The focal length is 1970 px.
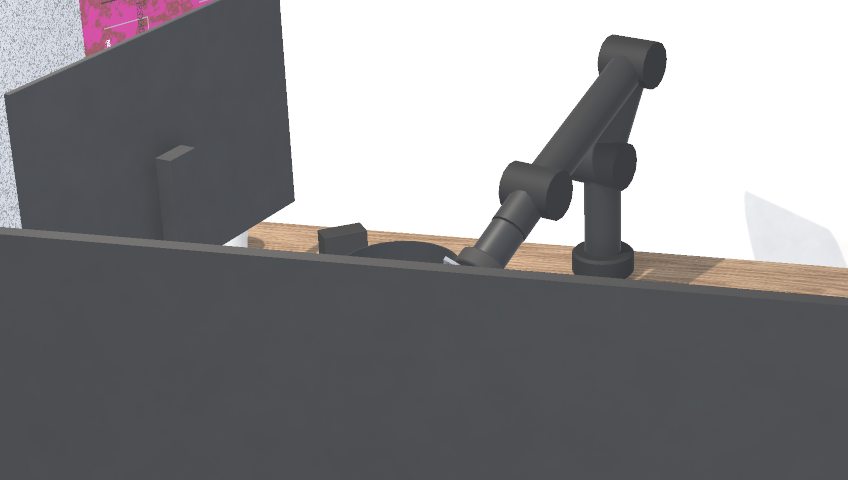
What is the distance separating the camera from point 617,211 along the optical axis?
9.349ft

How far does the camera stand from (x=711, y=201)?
3.141 m

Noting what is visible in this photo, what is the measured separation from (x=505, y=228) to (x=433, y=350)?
1.516ft

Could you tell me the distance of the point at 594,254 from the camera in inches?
113.00

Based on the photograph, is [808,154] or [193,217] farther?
[808,154]

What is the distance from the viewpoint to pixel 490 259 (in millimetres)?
2582

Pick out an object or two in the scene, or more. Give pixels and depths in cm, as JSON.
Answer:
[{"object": "monitor", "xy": [161, 131], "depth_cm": 263.0}]

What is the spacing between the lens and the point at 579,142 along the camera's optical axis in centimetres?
270.3

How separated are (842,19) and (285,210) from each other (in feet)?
3.275

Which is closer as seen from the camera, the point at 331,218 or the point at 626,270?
the point at 626,270

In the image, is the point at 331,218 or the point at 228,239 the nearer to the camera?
the point at 228,239

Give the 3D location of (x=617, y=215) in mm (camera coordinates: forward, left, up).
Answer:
(2852, -280, 35)

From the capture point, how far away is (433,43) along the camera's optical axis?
3173 millimetres

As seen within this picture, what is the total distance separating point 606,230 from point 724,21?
0.411m

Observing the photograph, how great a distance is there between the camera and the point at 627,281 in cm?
209.4

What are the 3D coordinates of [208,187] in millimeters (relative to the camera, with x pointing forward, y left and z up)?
(2743, 299, 73)

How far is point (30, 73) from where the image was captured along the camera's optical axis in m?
4.191

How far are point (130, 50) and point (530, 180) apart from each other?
553mm
